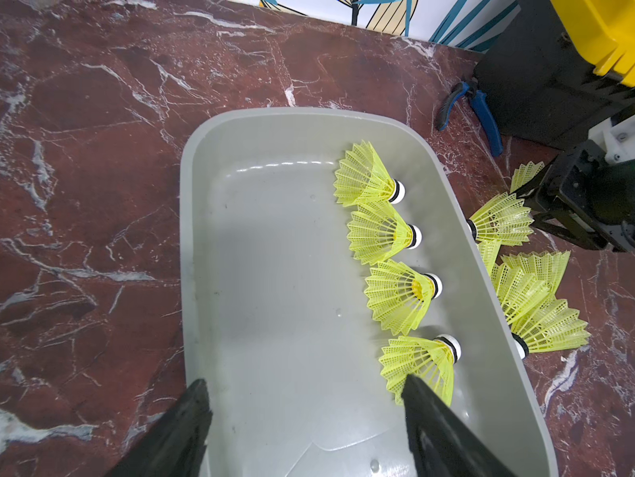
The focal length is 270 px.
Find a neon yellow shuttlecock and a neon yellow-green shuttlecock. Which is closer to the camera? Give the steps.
Neon yellow shuttlecock: pixel (364, 184), depth ≈ 27.7 cm
Neon yellow-green shuttlecock: pixel (501, 221), depth ≈ 31.2 cm
Comparison: 27.7 < 31.2
Answer: neon yellow shuttlecock
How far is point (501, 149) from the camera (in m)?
0.409
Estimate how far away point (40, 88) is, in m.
0.259
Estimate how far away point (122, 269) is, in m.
0.225
